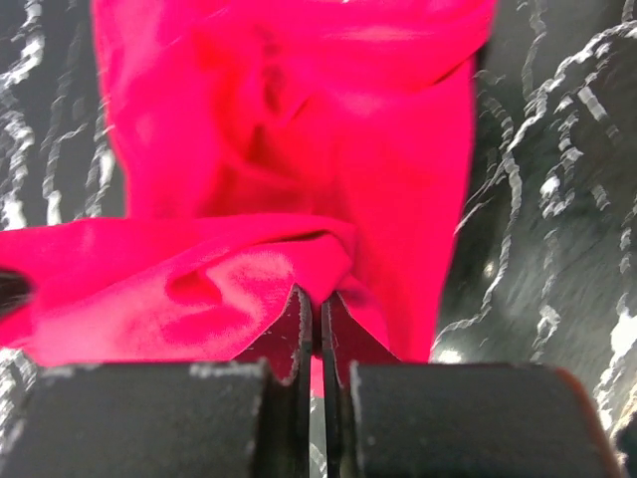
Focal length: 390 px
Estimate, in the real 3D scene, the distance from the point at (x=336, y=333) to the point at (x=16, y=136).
39.3 cm
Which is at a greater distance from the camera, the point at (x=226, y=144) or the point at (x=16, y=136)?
the point at (x=16, y=136)
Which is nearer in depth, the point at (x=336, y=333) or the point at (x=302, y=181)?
the point at (x=336, y=333)
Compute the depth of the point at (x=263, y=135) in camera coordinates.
24.2 cm
